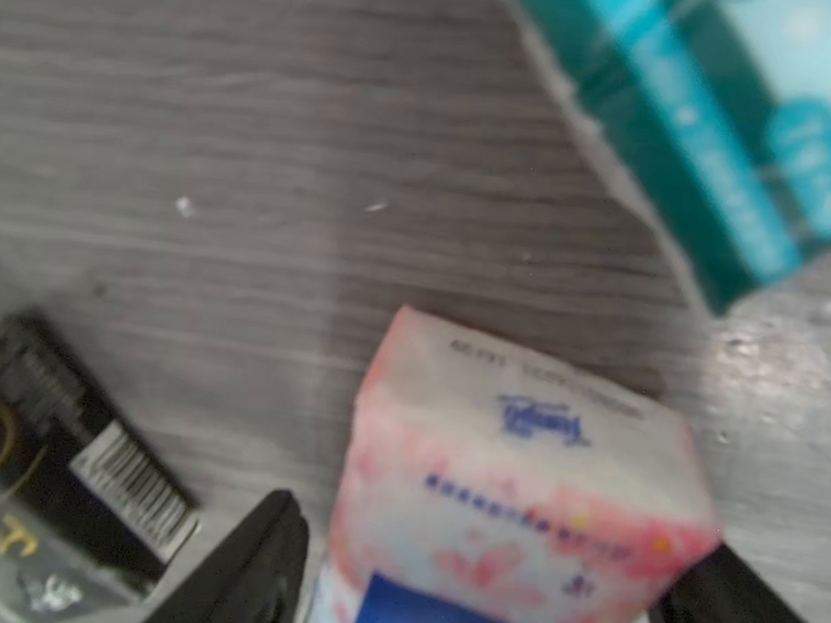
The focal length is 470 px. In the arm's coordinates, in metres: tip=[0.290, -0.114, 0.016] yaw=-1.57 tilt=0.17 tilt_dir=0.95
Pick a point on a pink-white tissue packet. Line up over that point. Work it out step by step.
Pink-white tissue packet: pixel (524, 514)
Going straight down, the gripper lands at: (459, 518)
Gap right in the image ≈ 0.013 m
Gap up in the image ≈ 0.031 m
Image right, in the arm's axes = (cos(yaw), sin(yaw)) = (cos(-1.57), sin(-1.57)) = (0.001, -1.000)
Image up, in the arm's axes = (-sin(yaw), cos(yaw)) = (1.000, 0.001)
Move = gap right × image right + gap up × image up = 0.013 × (0.001, -1.000) + 0.031 × (1.000, 0.001) = (0.031, -0.013) m
Target = tip + move = (0.290, -0.114) + (0.031, -0.013) = (0.321, -0.127) m
Length of the move = √(0.031² + (-0.013)²) = 0.034 m
Lined up to begin with (within 0.02 m)? 0.034 ≥ 0.02, so no
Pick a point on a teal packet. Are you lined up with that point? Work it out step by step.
Teal packet: pixel (775, 98)
Going straight down, the gripper lands at: (459, 518)
Gap right in the image ≈ 0.032 m
Gap up in the image ≈ 0.079 m
Image right, in the arm's axes = (cos(yaw), sin(yaw)) = (cos(-1.57), sin(-1.57)) = (0.001, -1.000)
Image up, in the arm's axes = (-sin(yaw), cos(yaw)) = (1.000, 0.001)
Move = gap right × image right + gap up × image up = 0.032 × (0.001, -1.000) + 0.079 × (1.000, 0.001) = (0.079, -0.032) m
Target = tip + move = (0.290, -0.114) + (0.079, -0.032) = (0.369, -0.146) m
Length of the move = √(0.079² + (-0.032)²) = 0.085 m
Lined up (within 0.02 m)? 0.085 ≥ 0.02, so no
